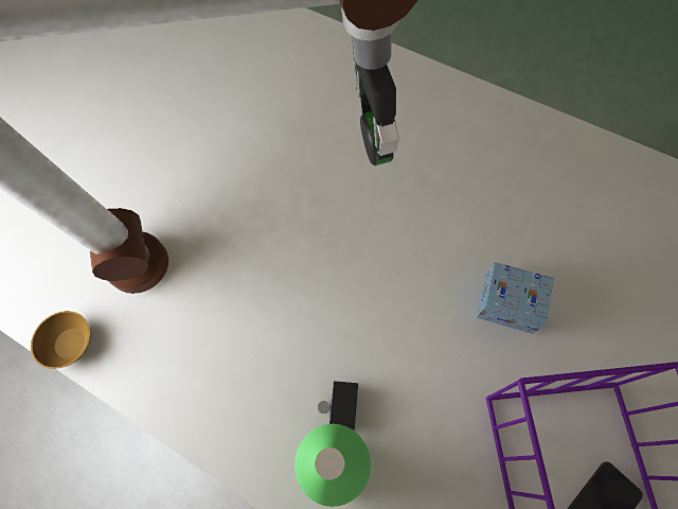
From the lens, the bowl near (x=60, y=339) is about 87 centimeters away.
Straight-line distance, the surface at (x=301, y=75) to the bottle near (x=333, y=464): 87 centimeters.
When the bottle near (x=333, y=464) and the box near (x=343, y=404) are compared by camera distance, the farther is the box.
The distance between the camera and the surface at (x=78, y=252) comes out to 94 centimeters.
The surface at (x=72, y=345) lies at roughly 86 centimeters from the camera.
